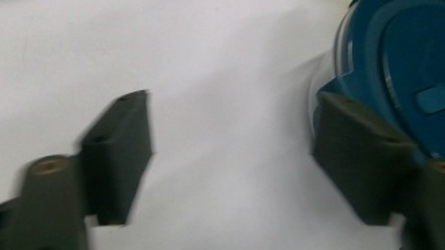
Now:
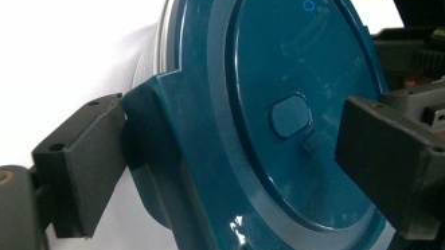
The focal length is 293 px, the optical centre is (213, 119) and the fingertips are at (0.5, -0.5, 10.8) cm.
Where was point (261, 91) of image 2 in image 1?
[408, 83]
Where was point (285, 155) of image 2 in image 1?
[430, 124]
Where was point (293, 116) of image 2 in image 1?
[437, 100]
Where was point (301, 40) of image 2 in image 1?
out of view
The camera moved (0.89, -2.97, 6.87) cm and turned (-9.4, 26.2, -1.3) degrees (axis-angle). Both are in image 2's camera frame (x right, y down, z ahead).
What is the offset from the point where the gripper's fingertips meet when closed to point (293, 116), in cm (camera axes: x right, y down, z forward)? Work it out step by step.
In image 1: (437, 100)
Lens distortion: small
With the camera's turn undone = (437, 100) rotated by (9.4, -26.2, 1.3) degrees = (274, 61)
Disparity in y = 61 − 116 = -55 px
Pixels from centre = 61 − 119 = -58 px
Depth = (focal length × move down − pixels from centre × move ahead) / disparity = (293 × (-2.97) − (-58) × 6.87) / (-55) = (-870.21 − (-398.46)) / (-55) = -471.75 / (-55) = 8.6 cm
Right of the camera = (x − centre x) × depth / focal length = (293 − 213) × 8.6 / 293 = 2.3 cm
Down from the camera = (y − centre y) × depth / focal length = (116 − 119) × 8.6 / 293 = -0.1 cm
From the fingertips = (right, down, depth) − fingertips = (2.3, -0.1, 8.6) − (0.5, -0.5, 10.8) = (1.8, 0.4, -2.2) cm
Between the fingers? yes
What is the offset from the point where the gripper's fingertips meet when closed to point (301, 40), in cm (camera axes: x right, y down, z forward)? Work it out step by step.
In image 1: out of view, so can't triangulate
Estimated depth ≈ 10.9 cm
Right of the camera = (x − centre x) × depth / focal length = (301 − 213) × 10.9 / 293 = 3.3 cm
Down from the camera = (y − centre y) × depth / focal length = (40 − 119) × 10.9 / 293 = -2.9 cm
From the fingertips = (right, down, depth) − fingertips = (3.3, -2.9, 10.9) − (0.5, -0.5, 10.8) = (2.8, -2.4, 0.1) cm
Between the fingers? no
